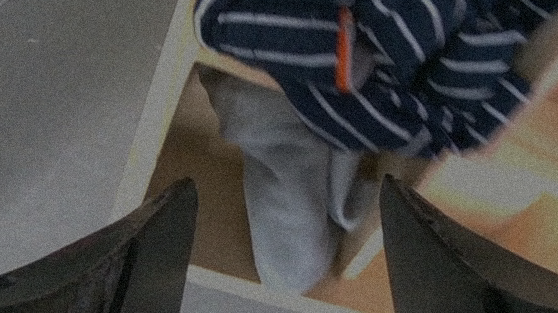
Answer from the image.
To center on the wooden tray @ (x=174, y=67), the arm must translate left.
